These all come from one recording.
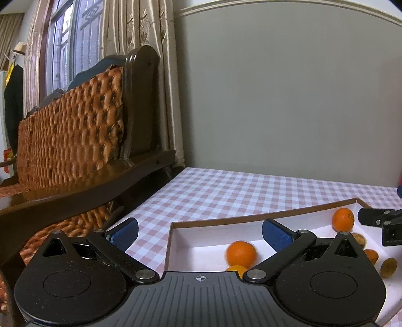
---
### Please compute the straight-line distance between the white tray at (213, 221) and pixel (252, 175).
approx. 29.5 cm

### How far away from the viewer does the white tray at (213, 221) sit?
approx. 24.2 cm

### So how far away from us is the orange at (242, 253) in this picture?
approx. 19.4 cm

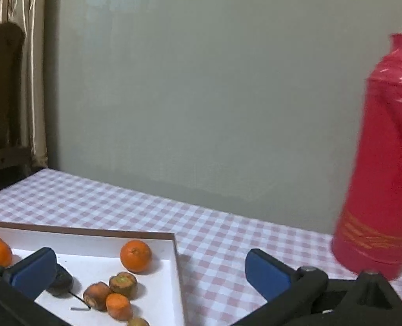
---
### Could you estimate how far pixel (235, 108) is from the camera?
approx. 54.8 cm

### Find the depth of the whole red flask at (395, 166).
approx. 34.2 cm

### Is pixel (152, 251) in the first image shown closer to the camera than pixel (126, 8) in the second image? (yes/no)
yes

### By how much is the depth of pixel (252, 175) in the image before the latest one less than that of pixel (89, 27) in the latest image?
9.7 cm

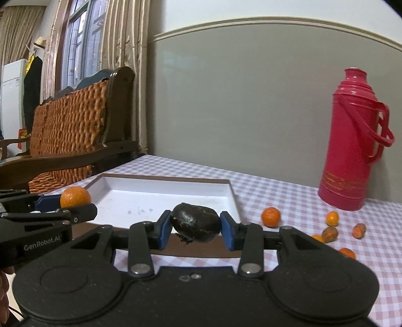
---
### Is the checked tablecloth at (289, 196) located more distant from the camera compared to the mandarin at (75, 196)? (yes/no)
yes

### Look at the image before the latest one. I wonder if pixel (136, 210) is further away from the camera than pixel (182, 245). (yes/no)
yes

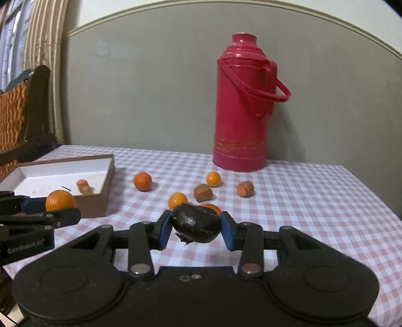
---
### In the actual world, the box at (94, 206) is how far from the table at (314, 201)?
approx. 42.6 cm

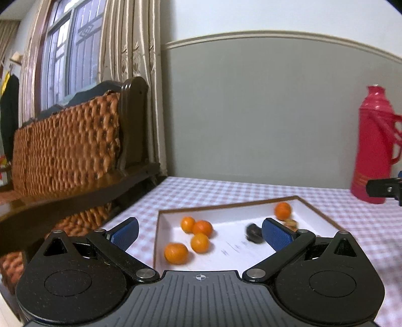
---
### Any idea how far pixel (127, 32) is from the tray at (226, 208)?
approx. 78.2 cm

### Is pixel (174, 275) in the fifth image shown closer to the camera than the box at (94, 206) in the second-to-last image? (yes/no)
yes

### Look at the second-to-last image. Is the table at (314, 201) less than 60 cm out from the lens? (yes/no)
yes

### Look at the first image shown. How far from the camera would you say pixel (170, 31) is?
approx. 49.0 cm

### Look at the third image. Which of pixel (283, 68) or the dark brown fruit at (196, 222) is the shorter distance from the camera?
the dark brown fruit at (196, 222)

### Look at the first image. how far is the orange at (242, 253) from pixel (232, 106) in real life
approx. 44.0 cm

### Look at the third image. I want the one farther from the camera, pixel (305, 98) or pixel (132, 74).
pixel (132, 74)

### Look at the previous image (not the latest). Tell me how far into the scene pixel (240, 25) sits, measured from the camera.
approx. 46.0 cm

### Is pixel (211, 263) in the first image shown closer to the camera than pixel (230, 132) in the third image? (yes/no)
yes

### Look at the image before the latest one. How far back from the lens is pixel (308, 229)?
approx. 26.1 cm

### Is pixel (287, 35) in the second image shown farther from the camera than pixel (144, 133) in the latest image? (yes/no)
no

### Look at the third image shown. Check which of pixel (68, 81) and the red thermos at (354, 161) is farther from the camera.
pixel (68, 81)

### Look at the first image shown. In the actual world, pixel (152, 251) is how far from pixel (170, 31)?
approx. 60.0 cm

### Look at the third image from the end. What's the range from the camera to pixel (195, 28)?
approx. 59.0 cm

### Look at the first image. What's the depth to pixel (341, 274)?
approx. 4.7 cm

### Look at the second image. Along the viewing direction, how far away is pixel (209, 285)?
approx. 35.6 cm

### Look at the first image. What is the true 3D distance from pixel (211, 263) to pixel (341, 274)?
approx. 19.6 cm

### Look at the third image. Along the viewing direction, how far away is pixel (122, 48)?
approx. 70.1 cm

